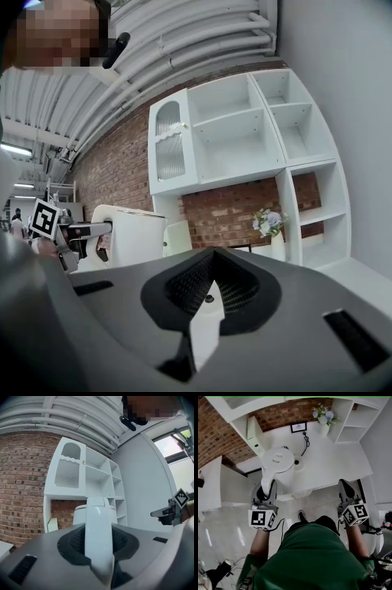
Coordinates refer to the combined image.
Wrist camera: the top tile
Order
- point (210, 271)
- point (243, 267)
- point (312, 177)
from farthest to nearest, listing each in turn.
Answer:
point (312, 177) → point (210, 271) → point (243, 267)

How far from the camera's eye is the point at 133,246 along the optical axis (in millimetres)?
271

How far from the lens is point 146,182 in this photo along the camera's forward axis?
113.7 centimetres

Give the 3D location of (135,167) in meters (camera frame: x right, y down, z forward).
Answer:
(-0.679, -0.301, 1.217)

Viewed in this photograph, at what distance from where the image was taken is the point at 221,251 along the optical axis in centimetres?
9.6

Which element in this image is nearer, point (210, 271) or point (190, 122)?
point (210, 271)

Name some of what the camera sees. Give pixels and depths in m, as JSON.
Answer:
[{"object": "kettle", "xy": [133, 233], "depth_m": 0.270}]

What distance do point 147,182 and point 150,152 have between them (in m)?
0.52

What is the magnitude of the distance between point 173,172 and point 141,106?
1423 millimetres

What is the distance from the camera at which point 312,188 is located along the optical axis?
0.55 m

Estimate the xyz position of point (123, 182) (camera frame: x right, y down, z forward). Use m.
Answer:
(-0.865, -0.151, 1.296)

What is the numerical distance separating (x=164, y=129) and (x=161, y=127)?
38 mm

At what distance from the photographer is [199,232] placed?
0.89 meters

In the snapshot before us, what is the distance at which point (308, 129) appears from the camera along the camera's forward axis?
16.94 inches

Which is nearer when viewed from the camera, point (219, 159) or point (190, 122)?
point (190, 122)

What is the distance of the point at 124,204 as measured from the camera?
1.27m

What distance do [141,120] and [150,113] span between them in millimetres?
733

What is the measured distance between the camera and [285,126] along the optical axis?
0.56 metres
